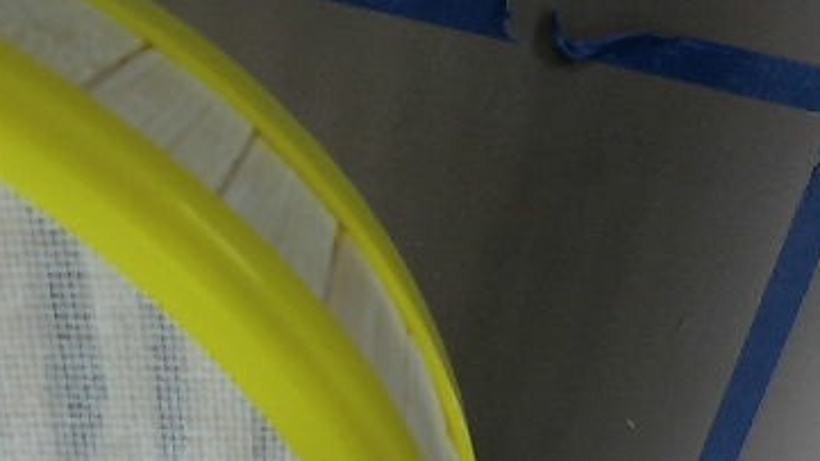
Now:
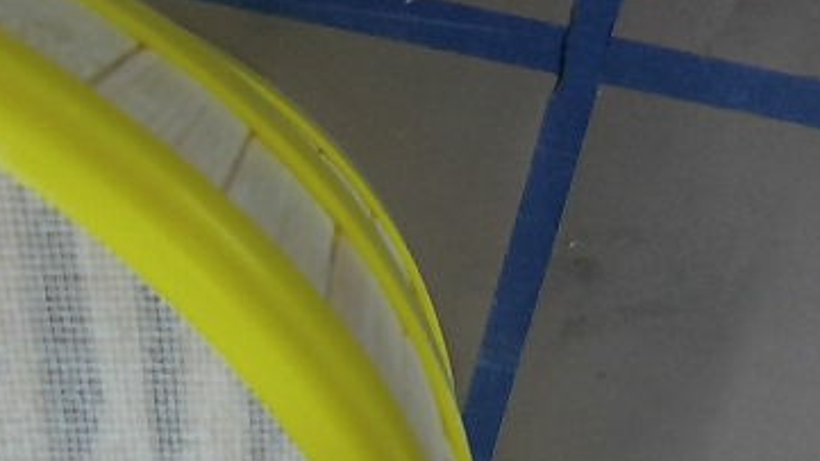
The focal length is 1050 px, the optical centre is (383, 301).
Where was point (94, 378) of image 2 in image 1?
moved
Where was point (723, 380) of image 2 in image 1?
hidden
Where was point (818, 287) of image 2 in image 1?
hidden
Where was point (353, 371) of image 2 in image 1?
moved
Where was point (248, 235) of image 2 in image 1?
moved
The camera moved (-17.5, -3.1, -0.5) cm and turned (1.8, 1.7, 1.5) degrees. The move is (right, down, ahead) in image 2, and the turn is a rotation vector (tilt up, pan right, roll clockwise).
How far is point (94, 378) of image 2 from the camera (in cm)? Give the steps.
In image 1: it moved, so can't triangulate
Estimated depth ≈ 14.5 cm
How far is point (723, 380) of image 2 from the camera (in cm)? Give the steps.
In image 1: hidden, so can't triangulate
Estimated depth ≈ 25.4 cm
